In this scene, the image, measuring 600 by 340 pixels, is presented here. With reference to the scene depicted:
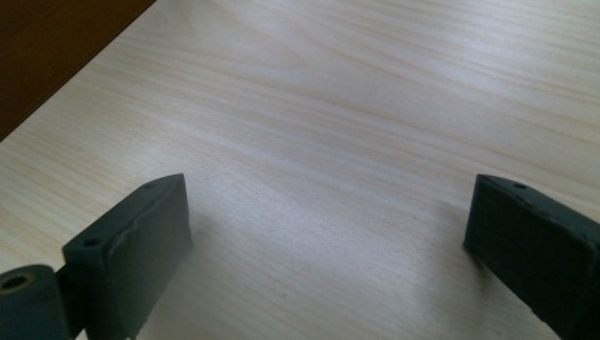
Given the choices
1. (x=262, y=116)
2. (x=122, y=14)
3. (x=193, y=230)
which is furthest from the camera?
(x=122, y=14)

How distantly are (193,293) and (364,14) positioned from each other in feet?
0.464

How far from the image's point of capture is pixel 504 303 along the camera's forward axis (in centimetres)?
9.1

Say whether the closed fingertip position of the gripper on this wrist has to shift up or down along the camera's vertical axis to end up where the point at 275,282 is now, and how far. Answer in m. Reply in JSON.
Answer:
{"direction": "down", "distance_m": 0.028}

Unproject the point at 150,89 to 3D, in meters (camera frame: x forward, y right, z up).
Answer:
(0.129, -0.063, 0.034)

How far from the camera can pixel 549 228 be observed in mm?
63

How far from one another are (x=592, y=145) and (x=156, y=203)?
15.0cm

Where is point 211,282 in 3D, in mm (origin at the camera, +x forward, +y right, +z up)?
(94, -27, -35)

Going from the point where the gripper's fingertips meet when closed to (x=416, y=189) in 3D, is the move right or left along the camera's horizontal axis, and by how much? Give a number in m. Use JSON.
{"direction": "right", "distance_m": 0.032}

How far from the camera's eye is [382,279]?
94 mm

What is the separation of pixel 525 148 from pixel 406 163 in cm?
4.6

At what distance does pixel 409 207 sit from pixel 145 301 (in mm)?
82

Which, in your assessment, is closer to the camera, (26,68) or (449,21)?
(26,68)

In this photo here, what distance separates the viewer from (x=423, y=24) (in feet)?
0.477

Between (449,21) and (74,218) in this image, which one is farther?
(449,21)

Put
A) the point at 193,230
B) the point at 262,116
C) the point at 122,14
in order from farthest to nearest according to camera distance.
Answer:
the point at 122,14
the point at 262,116
the point at 193,230

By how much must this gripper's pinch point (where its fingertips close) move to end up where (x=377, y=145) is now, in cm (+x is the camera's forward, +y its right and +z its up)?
(0.4, 2.0, 1.6)

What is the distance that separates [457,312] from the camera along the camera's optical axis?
9.0cm

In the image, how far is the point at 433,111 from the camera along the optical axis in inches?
4.83

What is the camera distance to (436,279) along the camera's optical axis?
0.309 feet

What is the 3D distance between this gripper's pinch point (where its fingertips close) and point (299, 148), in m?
0.017

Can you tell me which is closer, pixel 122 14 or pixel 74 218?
pixel 74 218

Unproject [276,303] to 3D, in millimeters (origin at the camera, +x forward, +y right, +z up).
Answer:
(92, -7, -40)

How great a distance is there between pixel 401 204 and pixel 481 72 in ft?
0.243

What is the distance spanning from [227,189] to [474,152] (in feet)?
0.302

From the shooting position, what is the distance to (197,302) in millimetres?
92

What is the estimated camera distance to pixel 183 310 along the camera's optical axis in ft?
0.298
